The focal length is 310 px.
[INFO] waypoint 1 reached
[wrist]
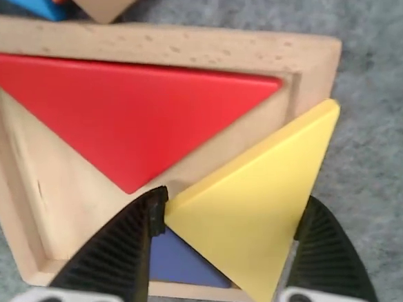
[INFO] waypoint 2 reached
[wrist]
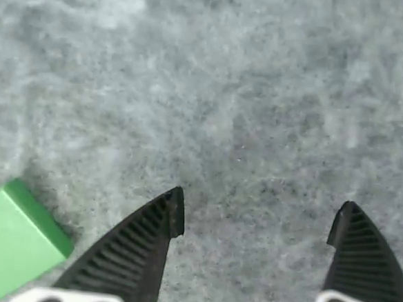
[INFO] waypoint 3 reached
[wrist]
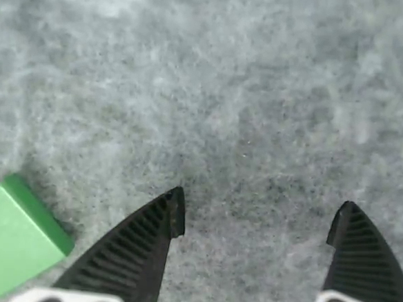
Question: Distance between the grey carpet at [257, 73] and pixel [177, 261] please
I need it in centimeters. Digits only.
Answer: 8.3

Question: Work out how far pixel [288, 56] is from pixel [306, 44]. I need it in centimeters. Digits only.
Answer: 0.7

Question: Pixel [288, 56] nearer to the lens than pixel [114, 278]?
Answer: No

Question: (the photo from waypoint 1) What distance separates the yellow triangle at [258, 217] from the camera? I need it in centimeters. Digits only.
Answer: 10.9

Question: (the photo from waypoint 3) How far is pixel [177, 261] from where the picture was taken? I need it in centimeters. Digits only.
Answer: 13.1

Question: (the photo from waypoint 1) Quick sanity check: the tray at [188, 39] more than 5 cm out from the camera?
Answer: Yes

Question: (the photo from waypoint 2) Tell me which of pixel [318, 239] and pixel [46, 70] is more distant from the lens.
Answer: pixel [318, 239]

